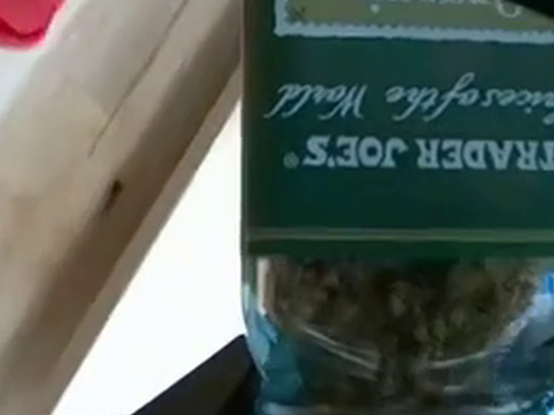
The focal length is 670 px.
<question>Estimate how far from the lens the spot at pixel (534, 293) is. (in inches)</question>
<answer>2.7 in</answer>
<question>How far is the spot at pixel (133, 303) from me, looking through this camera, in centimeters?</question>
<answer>30.0 cm</answer>
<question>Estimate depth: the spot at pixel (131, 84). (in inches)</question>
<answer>12.9 in</answer>
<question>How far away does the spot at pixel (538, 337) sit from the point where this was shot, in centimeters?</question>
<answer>7.0 cm</answer>
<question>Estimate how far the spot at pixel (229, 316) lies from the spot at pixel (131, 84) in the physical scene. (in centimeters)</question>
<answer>13.0 cm</answer>
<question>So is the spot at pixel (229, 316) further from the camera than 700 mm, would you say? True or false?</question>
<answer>false</answer>
